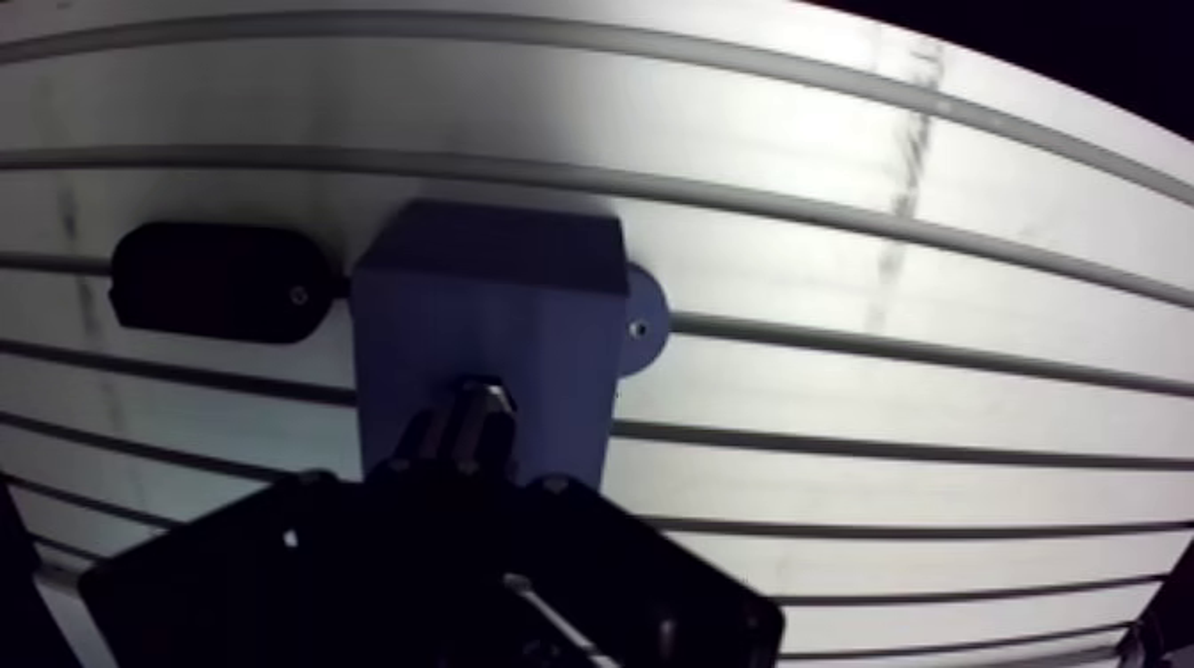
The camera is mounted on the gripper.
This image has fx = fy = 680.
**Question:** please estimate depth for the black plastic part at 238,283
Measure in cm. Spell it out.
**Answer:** twenty-three centimetres

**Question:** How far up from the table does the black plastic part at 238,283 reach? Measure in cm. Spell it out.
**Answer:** two centimetres

